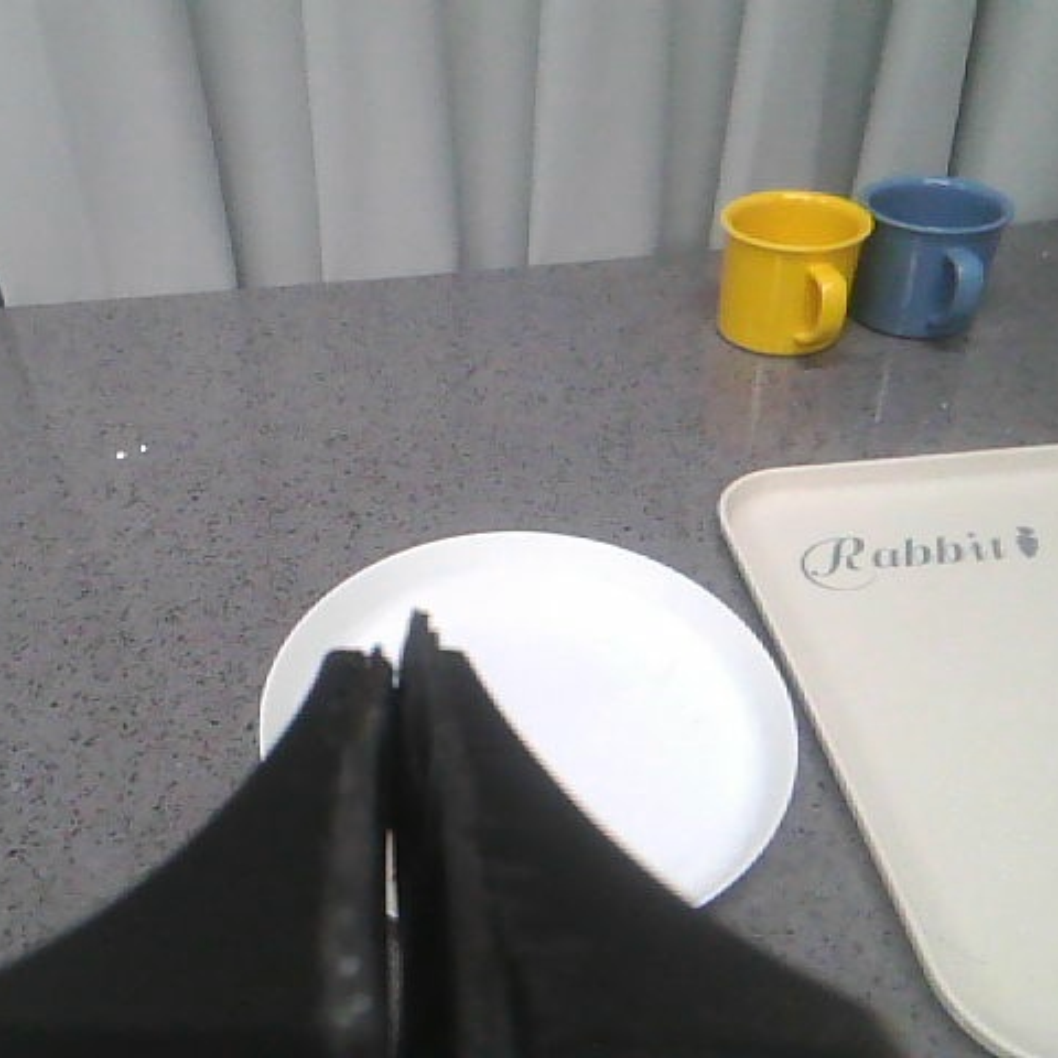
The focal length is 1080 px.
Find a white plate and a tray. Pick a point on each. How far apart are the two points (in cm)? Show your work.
White plate: at (631, 682), depth ≈ 41.5 cm
Tray: at (931, 585), depth ≈ 43.9 cm
Difference in the image plane ≈ 13.0 cm
Depth difference = 43.9 − 41.5 = 2.4 cm
Straight-line distance = √(difference in the image plane² + depth difference²) = √(13.0² + 2.4²) = 13.2 cm
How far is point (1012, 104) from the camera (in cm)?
67.2
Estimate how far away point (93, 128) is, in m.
0.643
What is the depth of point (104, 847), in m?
0.371
